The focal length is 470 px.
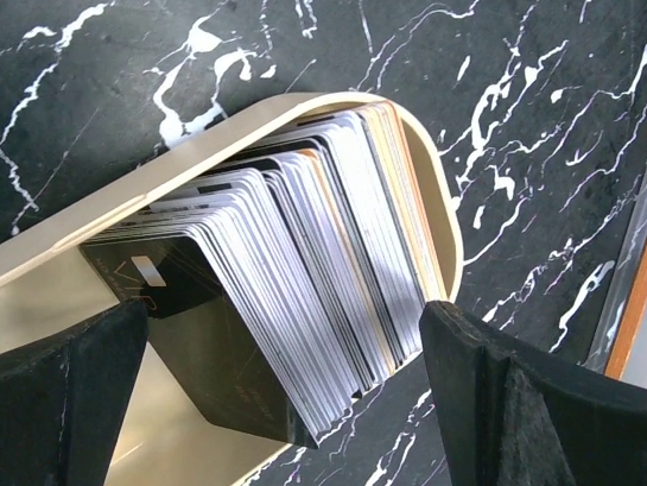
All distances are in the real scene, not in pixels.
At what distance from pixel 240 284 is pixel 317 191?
1.26 inches

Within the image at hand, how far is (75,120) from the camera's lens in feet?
0.46

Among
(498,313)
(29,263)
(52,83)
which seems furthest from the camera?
(498,313)

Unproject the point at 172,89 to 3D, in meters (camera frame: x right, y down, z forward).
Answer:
(-0.049, -0.049, 0.149)

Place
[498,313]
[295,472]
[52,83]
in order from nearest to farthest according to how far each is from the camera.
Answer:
[52,83] → [295,472] → [498,313]

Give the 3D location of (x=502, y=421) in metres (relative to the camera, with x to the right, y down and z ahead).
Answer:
(0.035, 0.035, 0.092)

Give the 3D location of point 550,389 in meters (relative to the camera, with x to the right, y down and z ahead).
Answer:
(0.037, 0.024, 0.076)

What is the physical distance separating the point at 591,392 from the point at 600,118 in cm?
21.7

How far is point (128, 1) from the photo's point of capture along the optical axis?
0.448 feet

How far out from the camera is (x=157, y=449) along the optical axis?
0.17m

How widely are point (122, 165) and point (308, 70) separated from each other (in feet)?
0.24

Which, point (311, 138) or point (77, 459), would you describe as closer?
point (77, 459)

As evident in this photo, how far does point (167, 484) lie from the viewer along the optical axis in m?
0.16

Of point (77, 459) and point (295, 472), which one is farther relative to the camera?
point (295, 472)

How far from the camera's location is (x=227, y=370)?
14.3 cm

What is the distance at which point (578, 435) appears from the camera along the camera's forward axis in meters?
0.07

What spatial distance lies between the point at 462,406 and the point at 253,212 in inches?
2.76

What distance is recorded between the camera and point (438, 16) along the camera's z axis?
18.4cm

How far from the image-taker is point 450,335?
122 mm

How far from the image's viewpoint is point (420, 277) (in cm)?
15.2

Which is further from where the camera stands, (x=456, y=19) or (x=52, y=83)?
(x=456, y=19)

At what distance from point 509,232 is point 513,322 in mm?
57

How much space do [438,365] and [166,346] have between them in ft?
0.30
